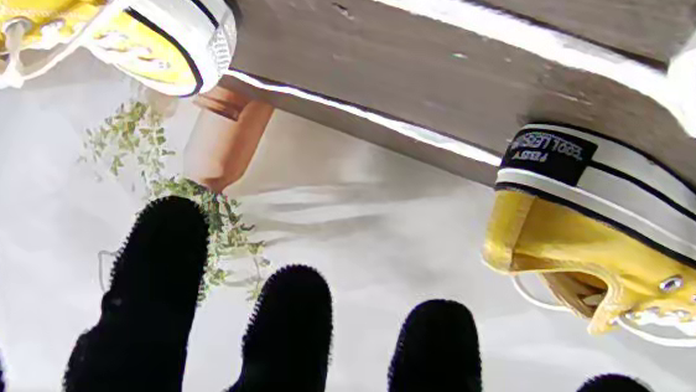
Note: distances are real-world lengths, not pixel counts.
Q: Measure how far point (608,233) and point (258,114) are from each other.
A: 432 millimeters.
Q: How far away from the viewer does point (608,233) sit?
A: 282 millimeters.
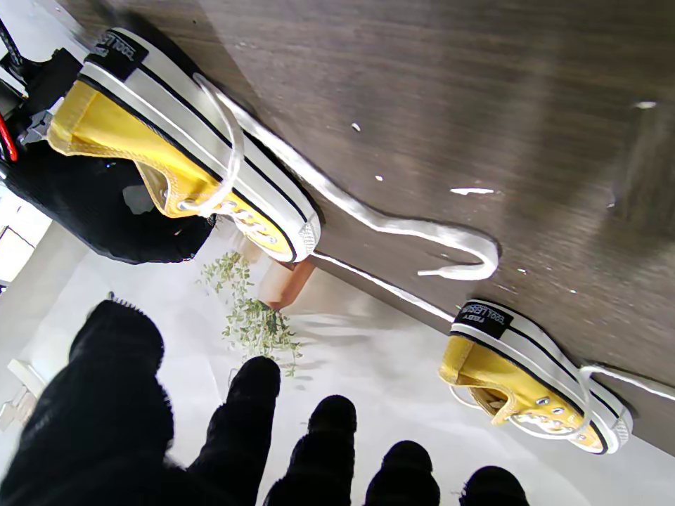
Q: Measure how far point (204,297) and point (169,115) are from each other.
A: 568 millimeters.
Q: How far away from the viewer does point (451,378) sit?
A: 265 millimeters.
